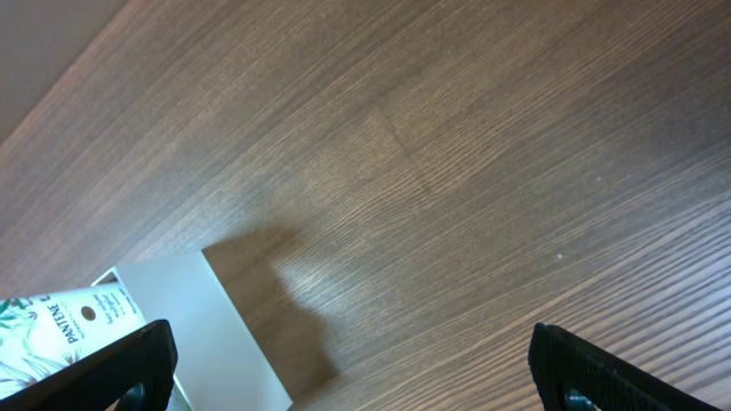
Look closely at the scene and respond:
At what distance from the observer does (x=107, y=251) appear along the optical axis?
16.78 inches

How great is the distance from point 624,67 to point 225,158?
0.364 m

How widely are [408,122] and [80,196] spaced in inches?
15.59

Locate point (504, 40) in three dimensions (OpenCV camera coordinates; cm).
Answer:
(11.9, -13.8, 31.0)

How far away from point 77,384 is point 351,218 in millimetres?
288

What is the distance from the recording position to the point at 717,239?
271 millimetres

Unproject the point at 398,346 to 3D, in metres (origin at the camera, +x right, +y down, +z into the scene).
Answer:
(0.033, 0.129, 0.336)

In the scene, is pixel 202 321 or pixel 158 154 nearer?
pixel 202 321

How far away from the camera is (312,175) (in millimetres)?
357

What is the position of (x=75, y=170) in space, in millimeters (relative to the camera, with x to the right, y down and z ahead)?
(-342, -40, 438)

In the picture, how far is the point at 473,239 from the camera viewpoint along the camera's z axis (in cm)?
31.8

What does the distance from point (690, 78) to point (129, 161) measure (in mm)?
530

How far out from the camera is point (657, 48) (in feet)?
0.920

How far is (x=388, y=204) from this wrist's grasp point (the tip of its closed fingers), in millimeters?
246

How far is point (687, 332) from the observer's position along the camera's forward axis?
0.277 meters

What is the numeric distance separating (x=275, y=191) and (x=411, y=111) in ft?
0.499

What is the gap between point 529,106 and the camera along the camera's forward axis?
305mm

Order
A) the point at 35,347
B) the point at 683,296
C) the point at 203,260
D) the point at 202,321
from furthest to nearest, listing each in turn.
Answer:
1. the point at 203,260
2. the point at 202,321
3. the point at 683,296
4. the point at 35,347

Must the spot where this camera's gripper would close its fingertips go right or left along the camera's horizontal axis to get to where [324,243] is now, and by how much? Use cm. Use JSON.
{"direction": "left", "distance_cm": 3.5}

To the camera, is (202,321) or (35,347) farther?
(202,321)

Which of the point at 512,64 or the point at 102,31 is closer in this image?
the point at 512,64

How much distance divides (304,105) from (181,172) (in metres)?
0.157

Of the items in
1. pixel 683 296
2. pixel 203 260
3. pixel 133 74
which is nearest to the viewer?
pixel 683 296

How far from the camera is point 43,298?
25.4 cm

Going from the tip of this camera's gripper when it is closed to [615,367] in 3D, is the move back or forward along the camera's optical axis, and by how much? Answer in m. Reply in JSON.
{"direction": "back", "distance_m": 0.027}

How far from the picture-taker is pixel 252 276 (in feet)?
1.232

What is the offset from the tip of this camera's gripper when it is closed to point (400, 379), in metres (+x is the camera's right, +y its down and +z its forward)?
(0.035, 0.125, 0.241)
